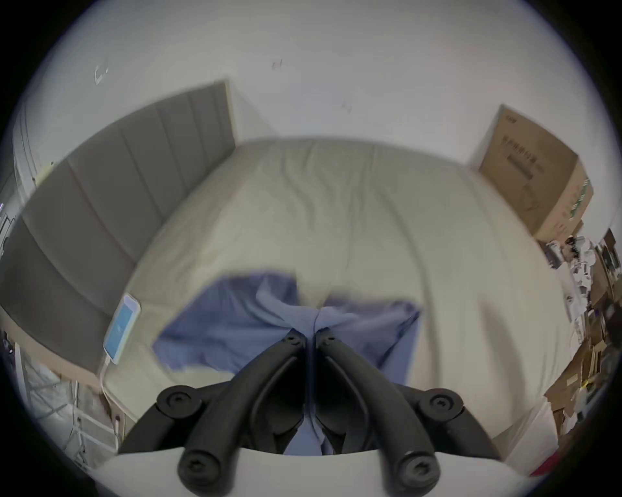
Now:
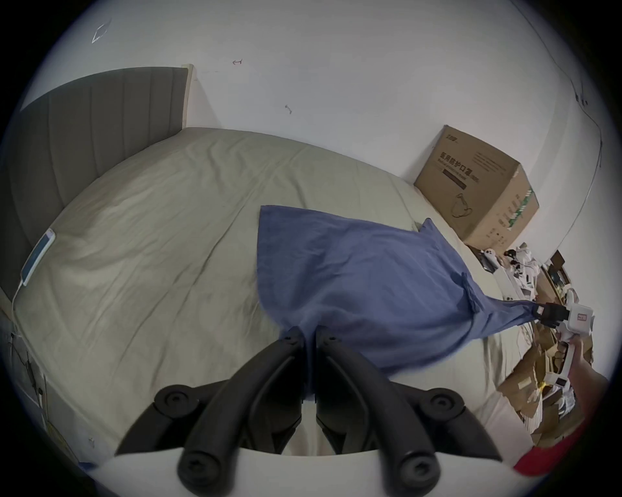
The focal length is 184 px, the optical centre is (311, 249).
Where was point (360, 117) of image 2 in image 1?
[421, 107]
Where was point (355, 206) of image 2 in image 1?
[447, 224]
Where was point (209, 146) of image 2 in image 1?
[281, 165]
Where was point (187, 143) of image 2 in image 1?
[254, 164]
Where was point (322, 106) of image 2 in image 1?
[381, 100]
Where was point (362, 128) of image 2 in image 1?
[424, 118]
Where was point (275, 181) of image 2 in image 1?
[370, 206]
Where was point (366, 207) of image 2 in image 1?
[455, 222]
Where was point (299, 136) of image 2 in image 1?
[363, 134]
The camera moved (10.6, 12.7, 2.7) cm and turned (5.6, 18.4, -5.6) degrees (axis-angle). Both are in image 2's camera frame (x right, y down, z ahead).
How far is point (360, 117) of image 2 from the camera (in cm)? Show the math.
In image 1: (421, 107)
Lens distortion: too large to triangulate
Depth ≈ 81.6 cm
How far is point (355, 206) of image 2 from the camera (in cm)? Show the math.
In image 1: (447, 224)
Lens distortion: too large to triangulate
Depth ≈ 49.9 cm
